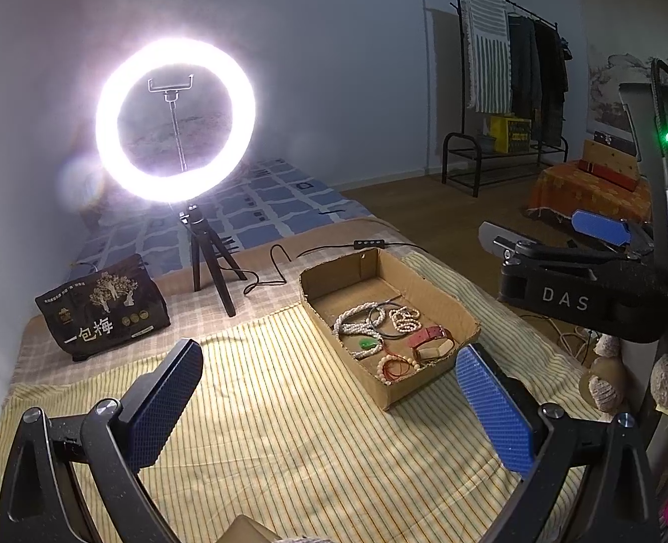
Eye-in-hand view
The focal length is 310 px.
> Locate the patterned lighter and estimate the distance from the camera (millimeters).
This image doesn't seem to have a patterned lighter in it.
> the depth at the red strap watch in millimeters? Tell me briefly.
The camera is separated from the red strap watch by 374 mm.
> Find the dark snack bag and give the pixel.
(100, 313)
